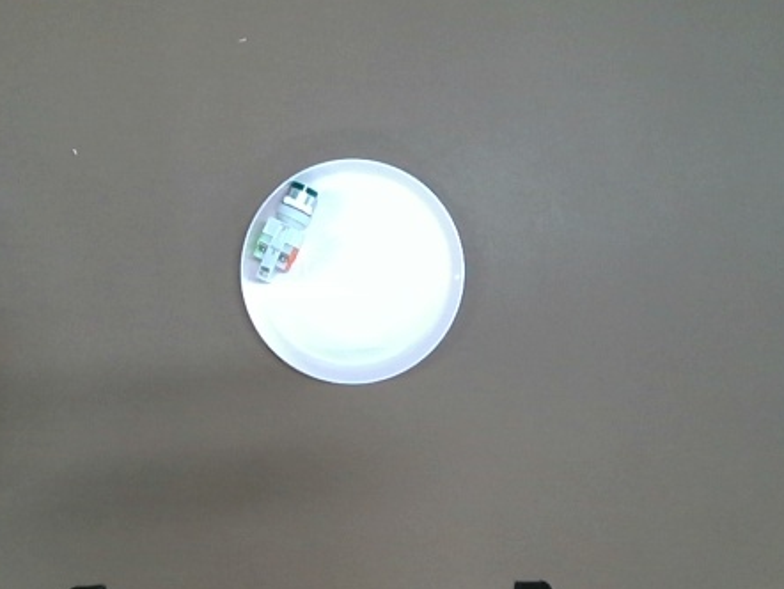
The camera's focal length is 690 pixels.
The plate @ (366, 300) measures 0.183m across.
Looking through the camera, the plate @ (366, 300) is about 0.582m away.
